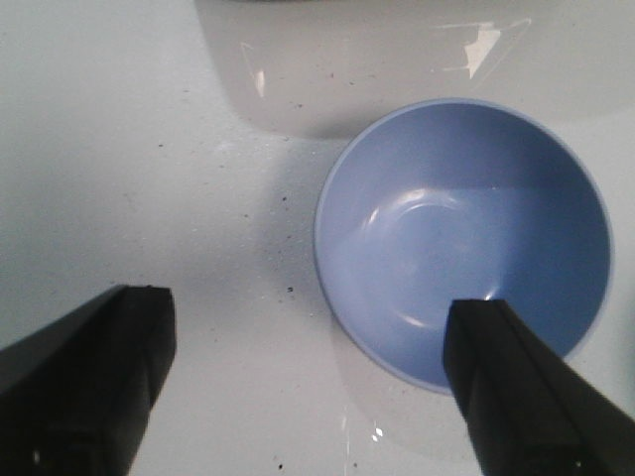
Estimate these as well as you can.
(1) What's the z-distance of the spot at x=296, y=187 from the camera? No need to be exact. Reply in plain English.
Solution: Estimated at 28 cm.
(2) What's the z-distance of the spot at x=493, y=115 from the camera? No need to be exact. Reply in plain English.
Solution: Estimated at 24 cm.
(3) What's the z-distance of the spot at x=409, y=92 from the camera? No need to be exact. Reply in plain English.
Solution: Estimated at 30 cm.
(4) What's the z-distance of the spot at x=487, y=276 from the camera? No need to be exact. Reply in plain English.
Solution: Estimated at 27 cm.
(5) What's the z-distance of the spot at x=371, y=252 from the camera? No need to be exact. Reply in plain English.
Solution: Estimated at 27 cm.
